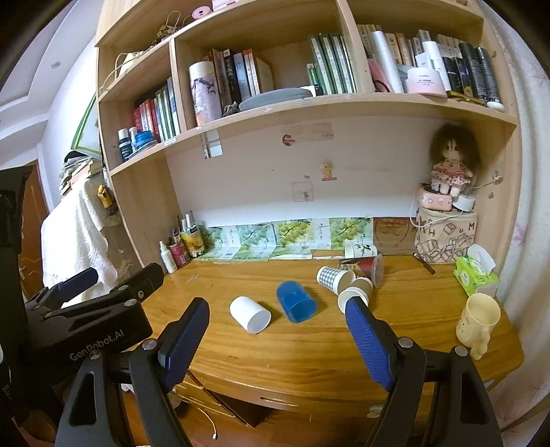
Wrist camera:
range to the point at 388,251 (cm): 64.5
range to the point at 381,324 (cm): 8.9
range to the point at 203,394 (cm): 52.8
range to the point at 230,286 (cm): 63.9
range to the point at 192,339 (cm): 8.9
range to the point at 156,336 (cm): 46.4
